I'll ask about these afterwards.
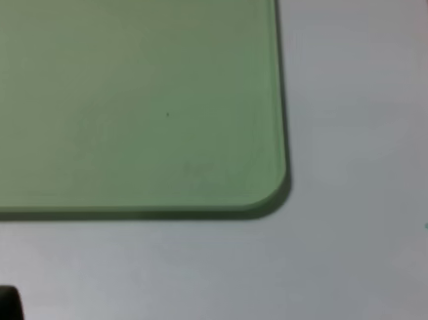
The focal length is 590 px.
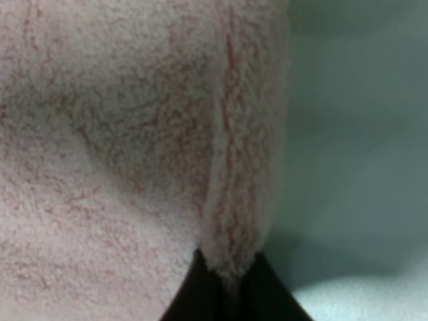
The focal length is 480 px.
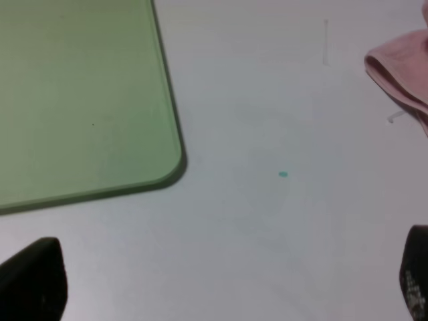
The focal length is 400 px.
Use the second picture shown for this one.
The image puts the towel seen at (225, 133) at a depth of 10.1 cm.
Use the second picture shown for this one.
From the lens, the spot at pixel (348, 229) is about 10.5 cm away.
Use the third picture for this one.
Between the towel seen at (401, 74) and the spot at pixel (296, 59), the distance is 12.0 cm.
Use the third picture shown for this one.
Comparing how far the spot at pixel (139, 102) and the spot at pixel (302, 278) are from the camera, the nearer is the spot at pixel (302, 278).
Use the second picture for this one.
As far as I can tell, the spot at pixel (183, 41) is 9.6 cm from the camera.
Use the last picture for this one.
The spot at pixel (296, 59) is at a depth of 50.0 cm.
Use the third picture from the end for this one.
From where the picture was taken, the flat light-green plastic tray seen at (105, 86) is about 46.5 cm away.
